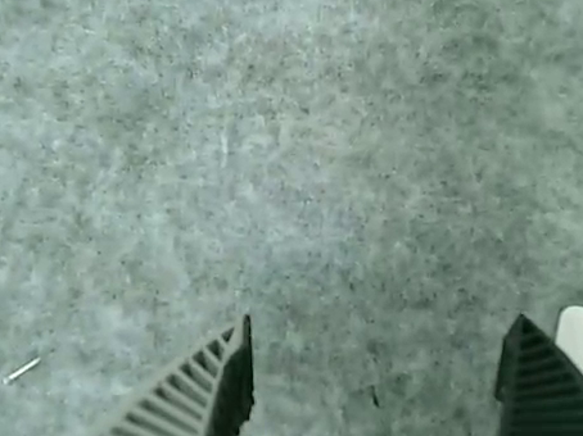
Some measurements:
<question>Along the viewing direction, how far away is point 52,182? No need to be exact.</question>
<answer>~130 mm</answer>
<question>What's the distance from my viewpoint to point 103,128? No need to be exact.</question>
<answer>~131 mm</answer>
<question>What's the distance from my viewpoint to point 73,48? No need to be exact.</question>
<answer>~133 mm</answer>
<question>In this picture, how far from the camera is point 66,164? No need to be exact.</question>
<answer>~130 mm</answer>
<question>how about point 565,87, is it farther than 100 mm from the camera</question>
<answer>yes</answer>
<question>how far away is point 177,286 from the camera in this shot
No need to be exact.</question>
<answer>~131 mm</answer>
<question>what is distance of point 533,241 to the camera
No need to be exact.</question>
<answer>~141 mm</answer>
